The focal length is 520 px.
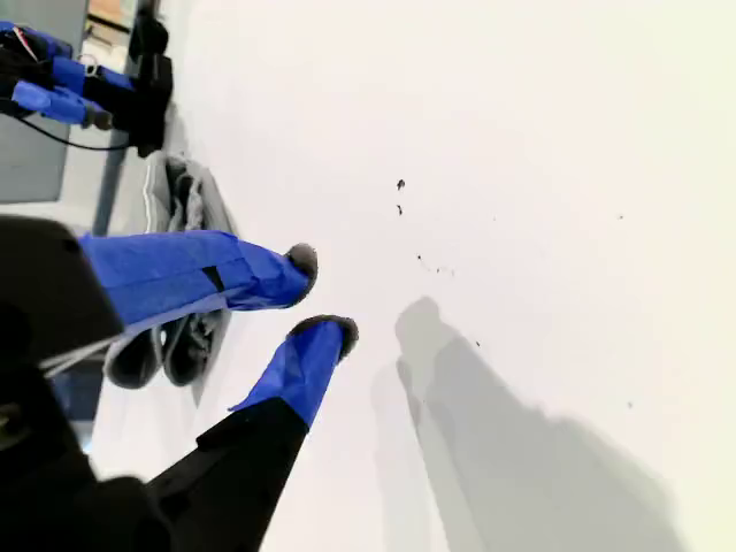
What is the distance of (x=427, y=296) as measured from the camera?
0.504 feet

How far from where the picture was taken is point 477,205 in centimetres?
14.1

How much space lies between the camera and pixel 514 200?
0.131 meters

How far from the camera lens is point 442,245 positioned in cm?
15.1

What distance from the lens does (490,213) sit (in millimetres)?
137

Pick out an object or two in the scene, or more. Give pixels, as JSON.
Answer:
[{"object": "towel", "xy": [185, 196]}]

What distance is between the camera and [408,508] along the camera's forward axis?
0.487ft

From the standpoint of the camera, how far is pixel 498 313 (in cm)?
13.0
